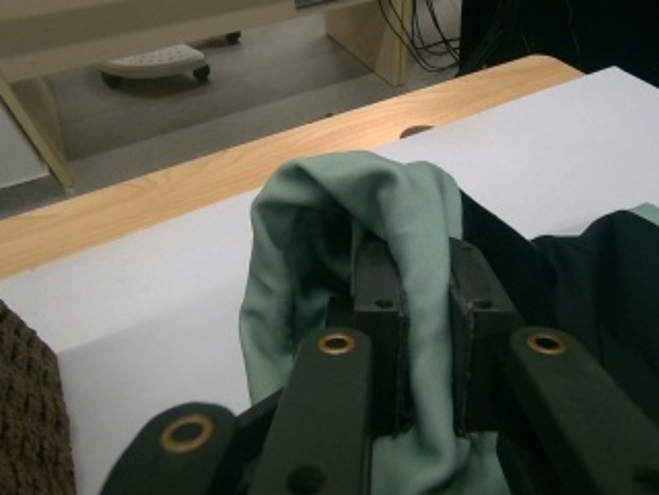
closer one (the spot at (256, 438), the spot at (427, 205)): The spot at (256, 438)
farther from viewpoint the spot at (237, 205) vs the spot at (410, 73): The spot at (410, 73)
the spot at (429, 75) vs the spot at (491, 430) closest: The spot at (491, 430)
lens-to-spot at (447, 64) distance: 68 in
